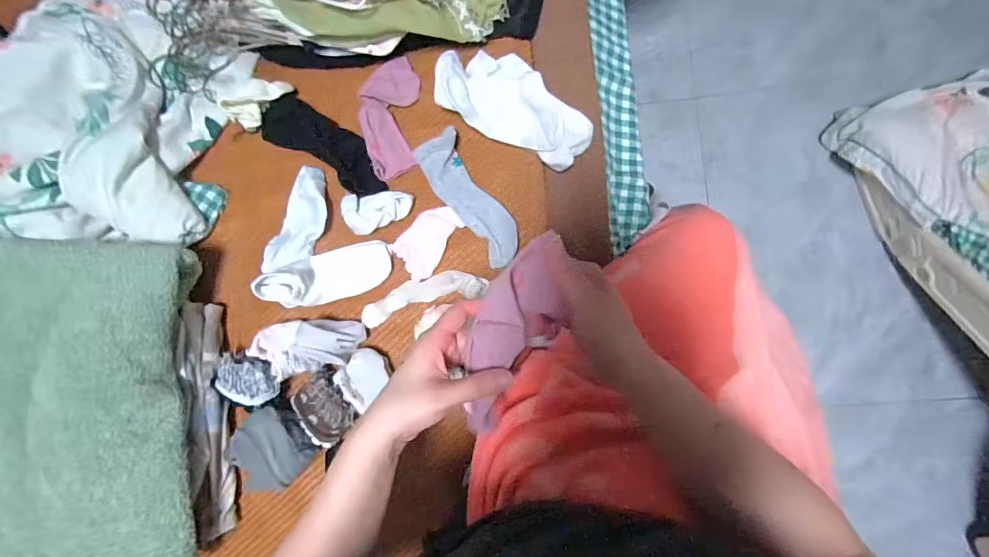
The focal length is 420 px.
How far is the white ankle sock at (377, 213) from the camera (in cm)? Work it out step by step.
Endpoints: (341, 212), (412, 206)
Real size ≈ 9.5 cm
Size in the image = √((412 - 341)² + (212 - 206)²) = 71 px
Distance from the camera = focal length · real size / size in the image = 420 · 9.5 / 71 = 56.2 cm
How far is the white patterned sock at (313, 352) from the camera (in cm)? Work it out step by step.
Endpoints: (248, 355), (364, 325)
Real size ≈ 15.2 cm
Size in the image = √((364 - 248)² + (355 - 325)²) = 120 px
Distance from the camera = focal length · real size / size in the image = 420 · 15.2 / 120 = 53.2 cm
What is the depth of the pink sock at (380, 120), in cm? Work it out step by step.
Endpoints: (388, 60), (388, 180)
Real size ≈ 16.3 cm
Size in the image = 180 - 60 = 120 px
Distance from the camera = focal length · real size / size in the image = 420 · 16.3 / 120 = 57.0 cm
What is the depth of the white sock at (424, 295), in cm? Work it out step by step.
Endpoints: (361, 319), (487, 280)
Real size ≈ 17.1 cm
Size in the image = √((487 - 361)² + (319 - 280)²) = 132 px
Distance from the camera = focal length · real size / size in the image = 420 · 17.1 / 132 = 54.4 cm
